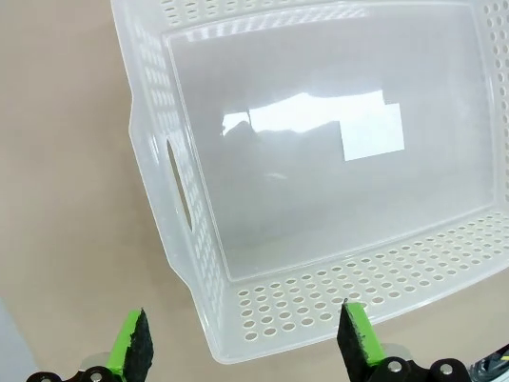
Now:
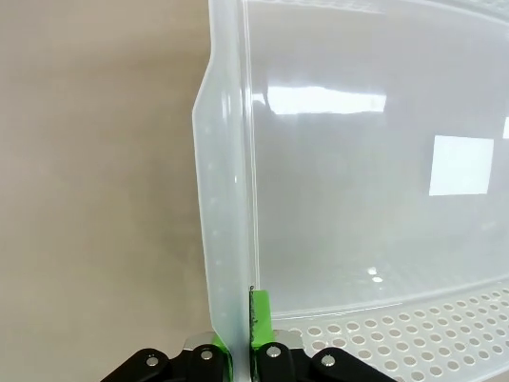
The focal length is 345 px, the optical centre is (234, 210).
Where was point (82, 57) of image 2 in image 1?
[114, 83]
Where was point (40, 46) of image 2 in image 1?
[75, 80]
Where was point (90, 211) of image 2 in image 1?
[142, 205]
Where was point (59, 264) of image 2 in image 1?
[120, 257]
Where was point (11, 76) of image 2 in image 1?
[54, 109]
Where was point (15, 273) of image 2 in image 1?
[80, 277]
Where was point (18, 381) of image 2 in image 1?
out of view
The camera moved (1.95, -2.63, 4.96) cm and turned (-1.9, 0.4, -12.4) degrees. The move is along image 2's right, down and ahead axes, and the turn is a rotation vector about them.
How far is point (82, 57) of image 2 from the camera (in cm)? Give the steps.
In image 1: (114, 83)
Lens distortion: too large to triangulate
Estimated depth ≈ 15.9 cm
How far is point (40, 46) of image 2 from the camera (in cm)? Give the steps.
In image 1: (75, 80)
Lens distortion: too large to triangulate
Estimated depth ≈ 15.5 cm
